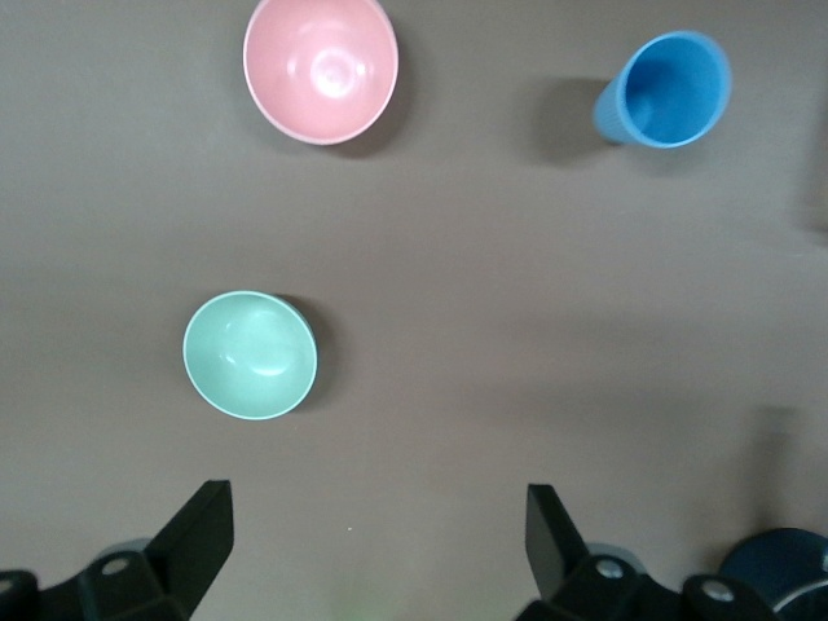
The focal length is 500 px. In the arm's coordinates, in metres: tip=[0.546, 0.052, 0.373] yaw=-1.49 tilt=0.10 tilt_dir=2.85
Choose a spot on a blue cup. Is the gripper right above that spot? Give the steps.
Blue cup: at (668, 96)
Spot straight below the gripper: (416, 294)
Error right in the image ≈ 0.232 m
Error up in the image ≈ 0.186 m
Image right, in the arm's axes = (cos(yaw), sin(yaw)) = (cos(-1.49), sin(-1.49)) = (0.081, -0.997)
Image up, in the arm's axes = (-sin(yaw), cos(yaw)) = (0.997, 0.081)
Move = error right · image right + error up · image up = 0.232 · (0.081, -0.997) + 0.186 · (0.997, 0.081) = (0.204, -0.216) m
New position = tip + move = (0.546, 0.052) + (0.204, -0.216) = (0.750, -0.164) m
Length of the move = √(0.204² + (-0.216)²) = 0.297 m
Lined up (within 0.02 m)? 0.297 ≥ 0.02, so no
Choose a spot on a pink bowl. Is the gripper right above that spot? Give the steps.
Pink bowl: at (320, 57)
Spot straight below the gripper: (416, 294)
Error right in the image ≈ -0.087 m
Error up in the image ≈ 0.232 m
Image right, in the arm's axes = (cos(yaw), sin(yaw)) = (cos(-1.49), sin(-1.49)) = (0.081, -0.997)
Image up, in the arm's axes = (-sin(yaw), cos(yaw)) = (0.997, 0.081)
Move = error right · image right + error up · image up = -0.087 · (0.081, -0.997) + 0.232 · (0.997, 0.081) = (0.224, 0.106) m
New position = tip + move = (0.546, 0.052) + (0.224, 0.106) = (0.770, 0.158) m
Length of the move = √(0.224² + 0.106²) = 0.248 m
Lined up (within 0.02 m)? 0.248 ≥ 0.02, so no
